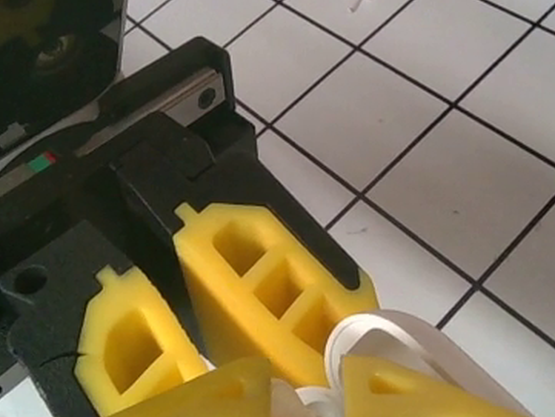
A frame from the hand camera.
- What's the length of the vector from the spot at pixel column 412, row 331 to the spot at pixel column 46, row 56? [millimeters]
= 70
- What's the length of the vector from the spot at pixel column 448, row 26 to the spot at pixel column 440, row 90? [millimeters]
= 66
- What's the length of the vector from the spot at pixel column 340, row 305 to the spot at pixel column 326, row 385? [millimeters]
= 16
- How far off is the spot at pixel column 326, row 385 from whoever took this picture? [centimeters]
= 11.2
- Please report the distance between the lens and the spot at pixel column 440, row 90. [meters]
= 0.452
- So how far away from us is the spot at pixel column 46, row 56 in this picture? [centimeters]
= 8.6
